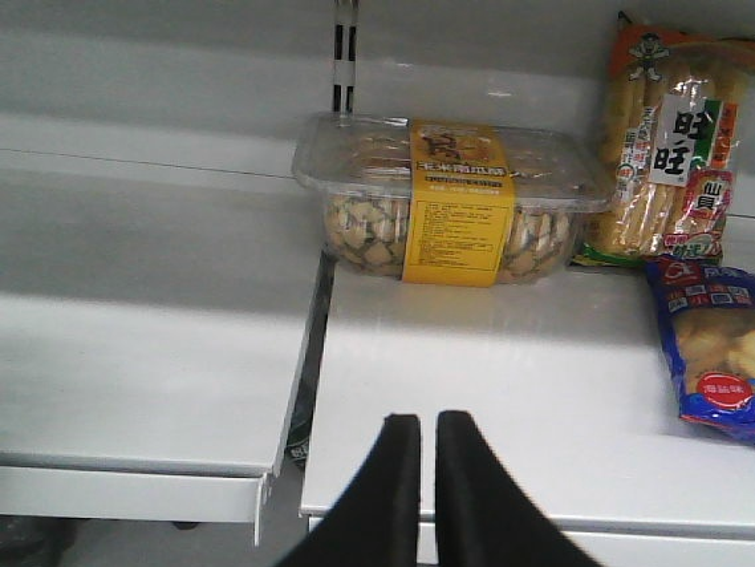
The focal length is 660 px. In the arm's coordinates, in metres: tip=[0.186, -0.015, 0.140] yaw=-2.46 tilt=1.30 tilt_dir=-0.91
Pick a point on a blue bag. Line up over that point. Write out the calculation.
Blue bag: at (750, 352)
Going straight down, the gripper lands at: (424, 466)
Error right in the picture ≈ 0.236 m
Error up in the picture ≈ 0.251 m
Picture right, in the arm's axes = (cos(yaw), sin(yaw)) = (cos(-2.46), sin(-2.46)) = (-0.777, -0.630)
Picture up, in the arm's axes = (-sin(yaw), cos(yaw)) = (0.630, -0.777)
Move = error right × picture right + error up × picture up = 0.236 × (-0.777, -0.630) + 0.251 × (0.630, -0.777) = (-0.025, -0.344) m
New position = tip + move = (0.186, -0.015) + (-0.025, -0.344) = (0.161, -0.359) m
Distance to move = √((-0.025)² + (-0.344)²) = 0.345 m
Lined up before the move (within 0.02 m)? 0.345 ≥ 0.02, so no
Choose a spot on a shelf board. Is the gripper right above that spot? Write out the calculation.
Shelf board: at (531, 399)
Going straight down, the gripper lands at: (424, 466)
Error right in the picture ≈ 0.091 m
Error up in the picture ≈ 0.222 m
Picture right, in the arm's axes = (cos(yaw), sin(yaw)) = (cos(-2.46), sin(-2.46)) = (-0.777, -0.630)
Picture up, in the arm's axes = (-sin(yaw), cos(yaw)) = (0.630, -0.777)
Move = error right × picture right + error up × picture up = 0.091 × (-0.777, -0.630) + 0.222 × (0.630, -0.777) = (0.069, -0.230) m
New position = tip + move = (0.186, -0.015) + (0.069, -0.230) = (0.255, -0.245) m
Distance to move = √(0.069² + (-0.230)²) = 0.240 m
Lined up (within 0.02 m)? 0.240 ≥ 0.02, so no
